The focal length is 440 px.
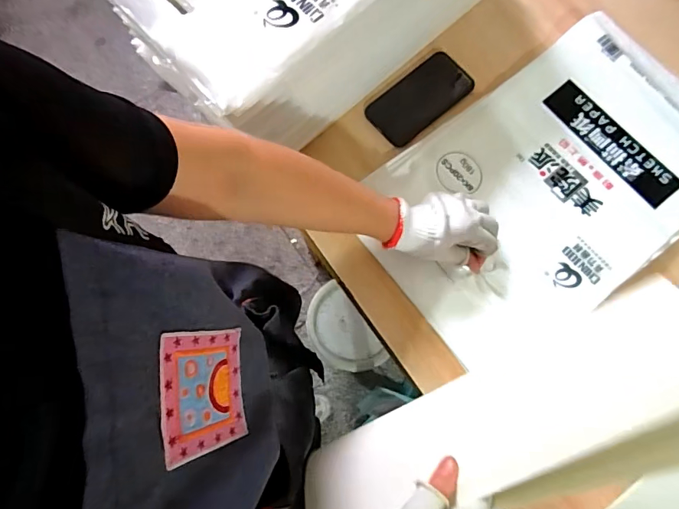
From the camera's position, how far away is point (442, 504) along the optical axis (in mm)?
324

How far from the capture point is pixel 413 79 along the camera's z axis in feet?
2.09

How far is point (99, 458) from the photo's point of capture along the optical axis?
0.21 meters

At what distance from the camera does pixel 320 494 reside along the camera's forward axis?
43.7 centimetres

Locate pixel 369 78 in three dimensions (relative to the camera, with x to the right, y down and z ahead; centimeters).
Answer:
(4.0, -23.2, 59.7)

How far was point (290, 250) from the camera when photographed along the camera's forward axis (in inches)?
56.10

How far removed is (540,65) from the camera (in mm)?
634

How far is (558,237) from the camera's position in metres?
0.57

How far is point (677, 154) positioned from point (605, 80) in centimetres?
13.8

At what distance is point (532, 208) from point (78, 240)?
0.52 metres

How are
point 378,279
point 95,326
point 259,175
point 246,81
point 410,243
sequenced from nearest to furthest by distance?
point 95,326 → point 259,175 → point 246,81 → point 410,243 → point 378,279

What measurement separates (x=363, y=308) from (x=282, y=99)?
0.27m

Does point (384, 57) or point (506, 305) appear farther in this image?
point (384, 57)

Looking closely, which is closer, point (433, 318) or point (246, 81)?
point (246, 81)

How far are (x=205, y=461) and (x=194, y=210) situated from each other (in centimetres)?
20.3

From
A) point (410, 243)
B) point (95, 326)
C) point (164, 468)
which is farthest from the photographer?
point (410, 243)

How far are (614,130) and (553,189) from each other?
4.80 inches

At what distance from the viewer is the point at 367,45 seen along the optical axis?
20.91 inches

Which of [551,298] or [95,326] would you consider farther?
[551,298]

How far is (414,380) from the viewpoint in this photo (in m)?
0.52

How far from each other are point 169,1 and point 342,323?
816 millimetres

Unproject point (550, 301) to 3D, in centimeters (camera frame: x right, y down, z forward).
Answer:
(26.0, 5.8, 53.4)

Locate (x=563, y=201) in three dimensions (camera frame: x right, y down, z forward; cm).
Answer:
(29.4, -6.8, 57.9)
